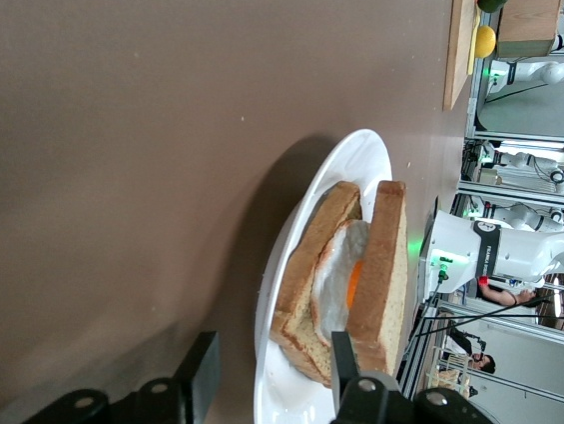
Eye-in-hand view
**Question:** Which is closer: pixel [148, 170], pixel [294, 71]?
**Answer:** Between pixel [148, 170] and pixel [294, 71], the one closer to the camera is pixel [148, 170].

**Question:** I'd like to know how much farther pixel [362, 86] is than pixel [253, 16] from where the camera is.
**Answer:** Subtracting the depth of pixel [253, 16] from that of pixel [362, 86] gives 15.0 cm.

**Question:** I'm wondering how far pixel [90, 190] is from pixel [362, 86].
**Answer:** A straight line from pixel [362, 86] to pixel [90, 190] would be 26.5 cm long.

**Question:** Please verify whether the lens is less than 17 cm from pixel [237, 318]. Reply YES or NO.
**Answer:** NO

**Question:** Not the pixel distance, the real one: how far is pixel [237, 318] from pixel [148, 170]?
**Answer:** Pixel [237, 318] and pixel [148, 170] are 10.3 cm apart.

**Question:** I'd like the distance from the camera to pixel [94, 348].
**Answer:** The camera sees pixel [94, 348] at a depth of 13.5 cm.

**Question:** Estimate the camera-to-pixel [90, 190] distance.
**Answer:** The distance between the lens and pixel [90, 190] is 12.3 cm.

